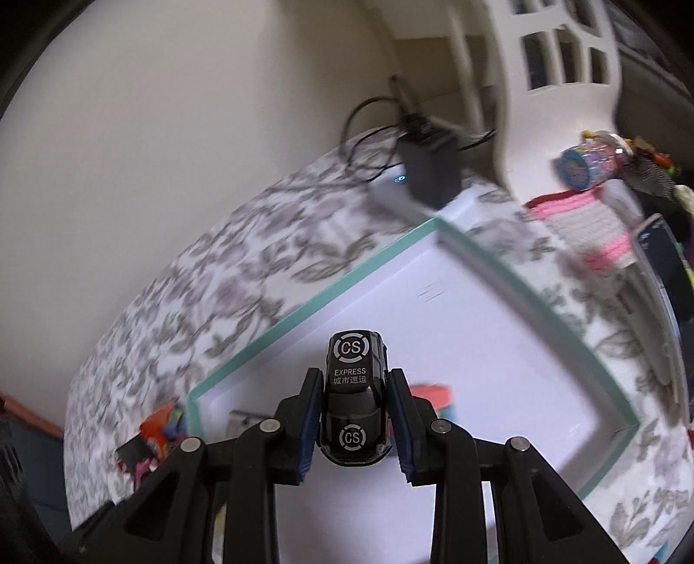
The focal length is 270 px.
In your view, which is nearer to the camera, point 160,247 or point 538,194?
point 538,194

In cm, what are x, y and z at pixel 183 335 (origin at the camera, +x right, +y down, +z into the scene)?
(-22.7, 4.0, 30.8)

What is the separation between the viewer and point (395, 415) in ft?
0.298

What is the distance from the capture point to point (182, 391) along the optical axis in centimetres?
25.9

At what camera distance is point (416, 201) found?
230mm

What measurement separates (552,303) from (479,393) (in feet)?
0.305

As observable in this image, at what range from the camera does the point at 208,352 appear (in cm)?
27.2

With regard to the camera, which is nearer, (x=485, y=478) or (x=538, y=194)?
(x=485, y=478)

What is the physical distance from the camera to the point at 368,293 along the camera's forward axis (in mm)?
229

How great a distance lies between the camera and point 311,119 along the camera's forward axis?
0.384 m

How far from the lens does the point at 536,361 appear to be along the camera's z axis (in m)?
0.149

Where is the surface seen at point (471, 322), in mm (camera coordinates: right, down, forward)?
(88, 12, 183)

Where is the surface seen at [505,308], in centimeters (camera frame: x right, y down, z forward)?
(11.5, 0.2, 17.7)

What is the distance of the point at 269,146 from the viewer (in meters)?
0.394

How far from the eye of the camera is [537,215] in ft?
0.693

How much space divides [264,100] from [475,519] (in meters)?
0.522

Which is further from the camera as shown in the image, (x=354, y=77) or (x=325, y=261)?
(x=354, y=77)

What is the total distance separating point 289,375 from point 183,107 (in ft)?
1.496

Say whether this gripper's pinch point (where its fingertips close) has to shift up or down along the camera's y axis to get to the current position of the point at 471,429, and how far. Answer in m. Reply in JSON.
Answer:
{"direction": "down", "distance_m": 0.043}

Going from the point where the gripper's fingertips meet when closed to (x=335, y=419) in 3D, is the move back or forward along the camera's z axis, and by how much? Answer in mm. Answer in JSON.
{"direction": "back", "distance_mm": 26}

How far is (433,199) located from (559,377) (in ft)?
0.559

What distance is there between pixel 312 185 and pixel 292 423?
0.360m

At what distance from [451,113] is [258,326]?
457 mm

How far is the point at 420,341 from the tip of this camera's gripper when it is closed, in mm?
79

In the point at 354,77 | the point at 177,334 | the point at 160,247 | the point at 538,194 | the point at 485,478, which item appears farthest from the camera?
the point at 160,247

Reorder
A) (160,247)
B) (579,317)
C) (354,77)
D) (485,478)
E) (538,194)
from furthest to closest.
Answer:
(160,247)
(354,77)
(538,194)
(579,317)
(485,478)

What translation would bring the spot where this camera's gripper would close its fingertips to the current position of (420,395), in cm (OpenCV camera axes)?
(4.1, 1.8, 2.2)
